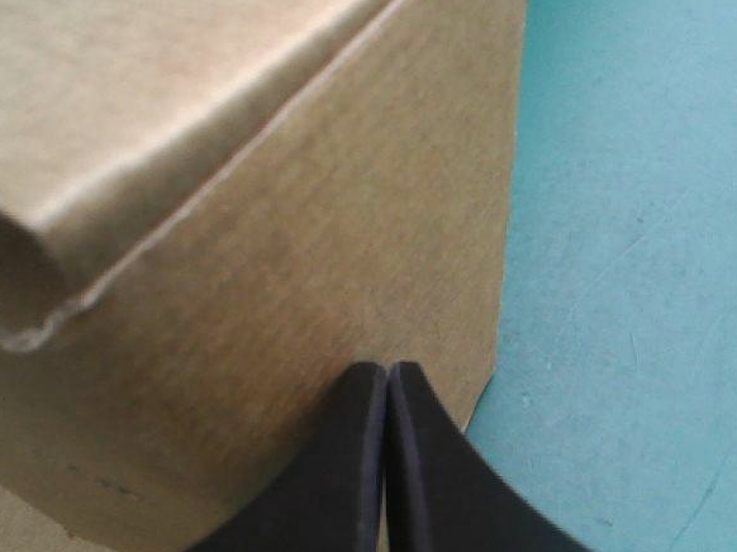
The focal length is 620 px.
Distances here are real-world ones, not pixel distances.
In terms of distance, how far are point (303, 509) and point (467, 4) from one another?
8.0 cm

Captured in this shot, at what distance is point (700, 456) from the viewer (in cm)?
23.0

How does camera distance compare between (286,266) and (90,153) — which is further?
(286,266)

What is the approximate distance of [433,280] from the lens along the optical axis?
144mm

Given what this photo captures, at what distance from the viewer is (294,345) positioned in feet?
0.323

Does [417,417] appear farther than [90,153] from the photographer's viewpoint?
Yes

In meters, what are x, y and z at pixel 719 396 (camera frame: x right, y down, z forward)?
(0.131, 0.045, 0.237)

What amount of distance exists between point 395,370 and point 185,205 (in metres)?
0.060

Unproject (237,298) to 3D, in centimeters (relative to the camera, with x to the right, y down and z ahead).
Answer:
(-1.7, 0.3, 8.0)

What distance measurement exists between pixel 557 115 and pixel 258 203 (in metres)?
0.257

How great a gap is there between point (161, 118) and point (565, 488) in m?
0.216

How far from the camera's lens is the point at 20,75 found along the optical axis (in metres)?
0.068

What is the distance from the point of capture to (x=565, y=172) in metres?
0.287

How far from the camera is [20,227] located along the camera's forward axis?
5.6 centimetres

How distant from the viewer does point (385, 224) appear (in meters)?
0.109

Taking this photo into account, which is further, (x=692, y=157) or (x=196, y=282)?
(x=692, y=157)

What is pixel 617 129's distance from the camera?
0.955ft

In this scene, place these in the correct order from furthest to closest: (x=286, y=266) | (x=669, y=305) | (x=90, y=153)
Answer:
(x=669, y=305) > (x=286, y=266) > (x=90, y=153)

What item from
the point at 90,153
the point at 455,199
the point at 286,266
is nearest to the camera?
the point at 90,153

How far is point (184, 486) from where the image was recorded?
0.329ft

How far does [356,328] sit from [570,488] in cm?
15.6

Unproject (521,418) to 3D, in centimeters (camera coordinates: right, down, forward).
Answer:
(6.0, 5.5, 24.8)

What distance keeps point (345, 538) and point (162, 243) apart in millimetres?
36
